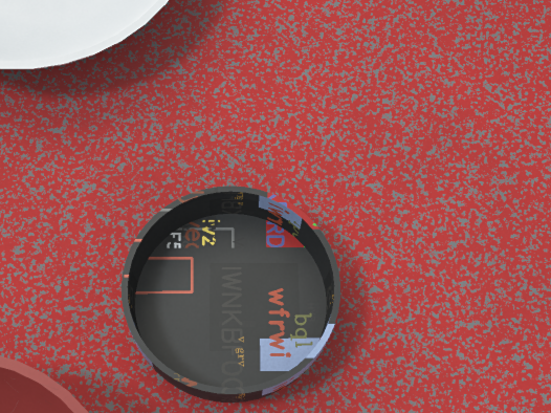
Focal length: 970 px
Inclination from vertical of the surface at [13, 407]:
32°
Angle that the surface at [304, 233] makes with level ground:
87°
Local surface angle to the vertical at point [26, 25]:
90°
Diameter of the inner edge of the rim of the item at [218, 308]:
6.5 centimetres
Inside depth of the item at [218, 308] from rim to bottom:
1.6 centimetres
